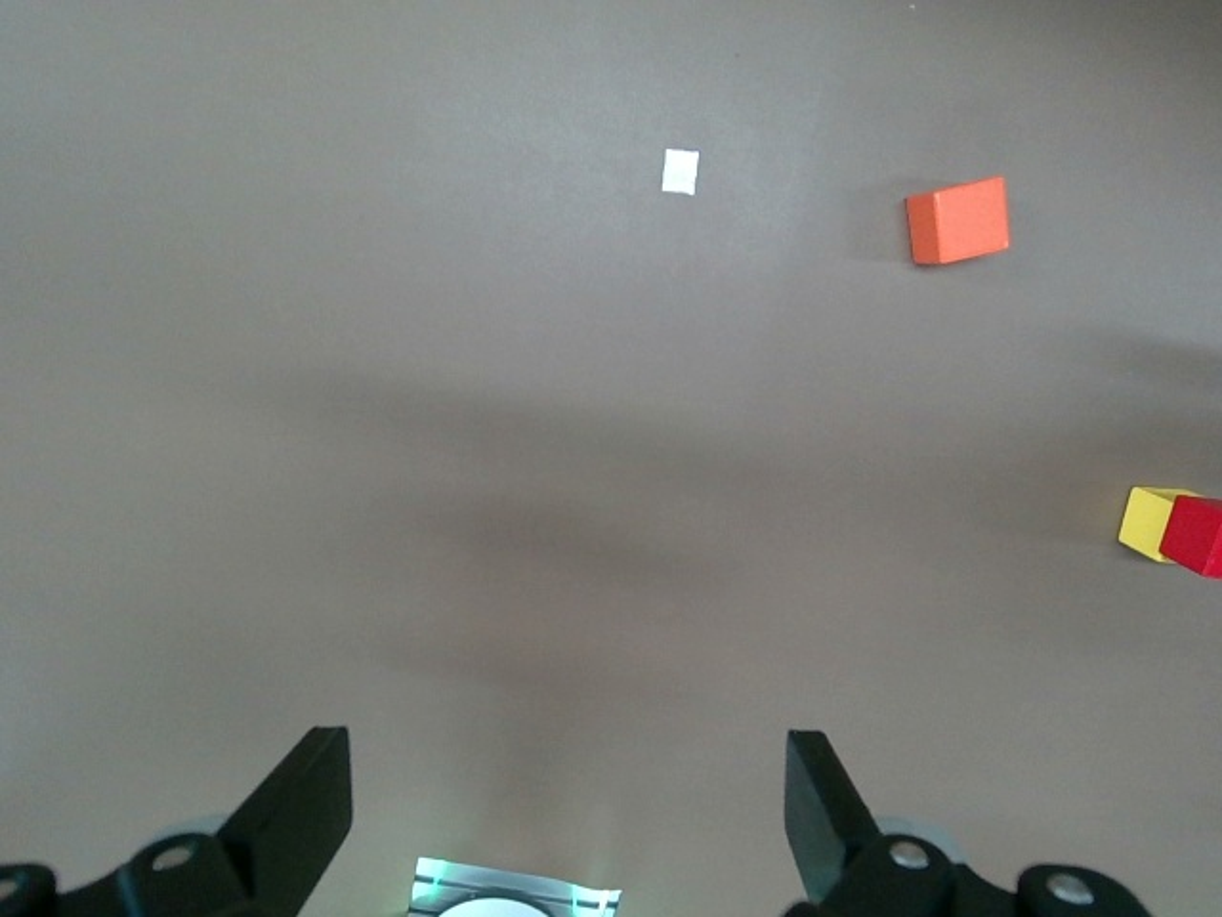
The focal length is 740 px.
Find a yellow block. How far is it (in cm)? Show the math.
Location: (1148, 511)
Endpoints: (1140, 553), (1163, 490)
Size in pixels = √((1163 − 1140)² + (553 − 490)²) = 67 px
Physical size ≈ 5.4 cm
Distance = focal length × physical size / size in pixels = 740 × 5.4 / 67 = 59.6 cm
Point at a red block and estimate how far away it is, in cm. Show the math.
Location: (1194, 526)
Endpoints: (1190, 497), (1190, 568)
Size in pixels = 568 − 497 = 71 px
Physical size ≈ 5.3 cm
Distance = focal length × physical size / size in pixels = 740 × 5.3 / 71 = 55.2 cm
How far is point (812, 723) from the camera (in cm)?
66.5
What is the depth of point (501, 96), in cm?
51.6
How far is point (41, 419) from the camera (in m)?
0.57
